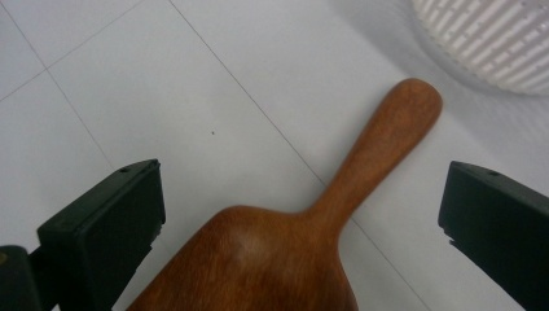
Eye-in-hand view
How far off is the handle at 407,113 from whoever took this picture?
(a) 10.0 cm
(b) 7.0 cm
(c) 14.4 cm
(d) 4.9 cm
c
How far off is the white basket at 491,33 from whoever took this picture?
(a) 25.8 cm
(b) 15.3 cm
b
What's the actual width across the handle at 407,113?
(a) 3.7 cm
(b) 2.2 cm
b
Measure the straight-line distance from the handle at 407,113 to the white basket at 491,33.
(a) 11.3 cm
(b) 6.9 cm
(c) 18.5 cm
b
